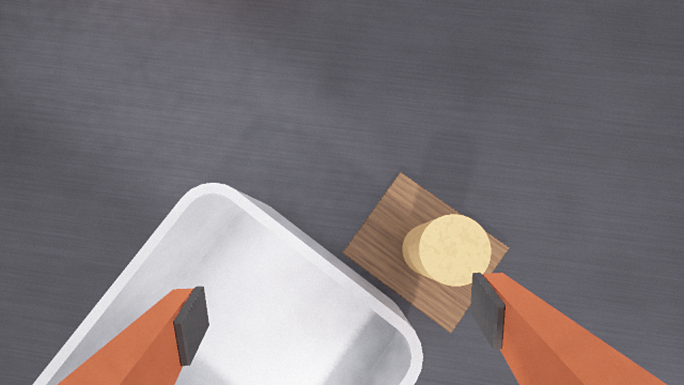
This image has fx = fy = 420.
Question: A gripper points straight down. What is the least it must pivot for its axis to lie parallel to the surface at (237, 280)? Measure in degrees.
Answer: 90

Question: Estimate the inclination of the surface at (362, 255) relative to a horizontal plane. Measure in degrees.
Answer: 0

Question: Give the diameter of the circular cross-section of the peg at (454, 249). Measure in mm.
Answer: 29

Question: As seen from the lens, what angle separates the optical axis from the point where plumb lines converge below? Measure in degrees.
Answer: 8

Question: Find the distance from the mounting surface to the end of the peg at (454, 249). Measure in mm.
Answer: 67

